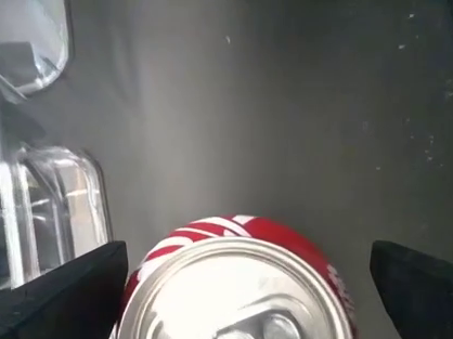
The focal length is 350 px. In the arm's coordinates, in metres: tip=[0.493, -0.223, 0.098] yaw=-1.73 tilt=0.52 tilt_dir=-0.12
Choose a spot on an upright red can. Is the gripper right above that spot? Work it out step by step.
Upright red can: pixel (241, 309)
Spot straight below the gripper: (254, 259)
Offset right in the image ≈ -0.005 m
Offset up in the image ≈ -0.011 m
Image right, in the arm's axes = (cos(yaw), sin(yaw)) = (cos(-1.73), sin(-1.73)) = (-0.159, -0.987)
Image up, in the arm's axes = (-sin(yaw), cos(yaw)) = (0.987, -0.159)
Move = offset right × image right + offset up × image up = -0.005 × (-0.159, -0.987) + (-0.011) × (0.987, -0.159) = (-0.010, 0.007) m
New position = tip + move = (0.493, -0.223) + (-0.010, 0.007) = (0.483, -0.216) m
Distance to move = √((-0.010)² + 0.007²) = 0.012 m
Lined up (within 0.02 m)? 0.012 < 0.02, so yes
